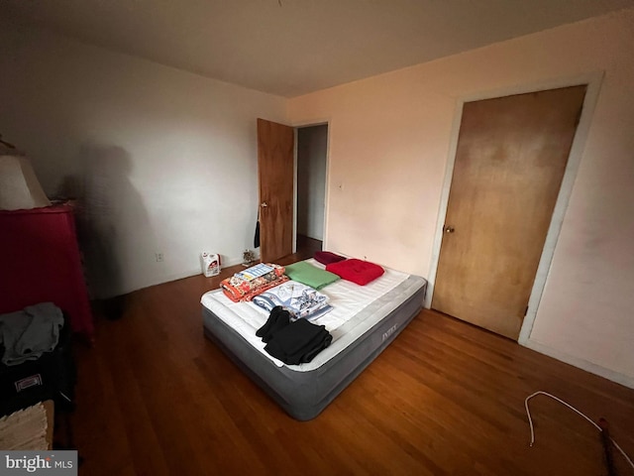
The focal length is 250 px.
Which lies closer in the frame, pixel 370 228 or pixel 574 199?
pixel 574 199

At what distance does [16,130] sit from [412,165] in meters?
3.40

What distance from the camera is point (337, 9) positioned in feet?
5.12

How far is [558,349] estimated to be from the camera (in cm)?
191

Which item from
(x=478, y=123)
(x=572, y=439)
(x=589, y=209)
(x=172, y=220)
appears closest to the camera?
(x=572, y=439)

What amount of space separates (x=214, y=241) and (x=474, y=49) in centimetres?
337

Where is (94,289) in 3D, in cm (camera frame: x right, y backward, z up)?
(-227, -250, -52)

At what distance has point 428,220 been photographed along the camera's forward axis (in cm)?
247

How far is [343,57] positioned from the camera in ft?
7.30

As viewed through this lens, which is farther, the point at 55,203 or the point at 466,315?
the point at 466,315

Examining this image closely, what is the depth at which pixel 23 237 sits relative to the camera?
157cm

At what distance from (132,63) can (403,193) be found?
296 centimetres

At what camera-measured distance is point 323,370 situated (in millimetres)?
1355

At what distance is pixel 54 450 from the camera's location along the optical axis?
1066 millimetres

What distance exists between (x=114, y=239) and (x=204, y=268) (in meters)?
0.98

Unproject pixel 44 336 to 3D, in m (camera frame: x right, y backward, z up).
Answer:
(-1.52, -1.37, -0.55)

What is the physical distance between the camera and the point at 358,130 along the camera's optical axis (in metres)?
2.89

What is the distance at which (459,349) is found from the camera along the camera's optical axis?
6.61 feet

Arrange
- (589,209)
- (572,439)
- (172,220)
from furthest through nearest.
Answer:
(172,220)
(589,209)
(572,439)

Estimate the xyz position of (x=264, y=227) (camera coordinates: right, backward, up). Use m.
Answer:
(-0.73, -3.46, 0.15)

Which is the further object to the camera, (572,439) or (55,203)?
(55,203)

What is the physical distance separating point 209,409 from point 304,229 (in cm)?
404

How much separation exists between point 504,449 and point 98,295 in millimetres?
3505
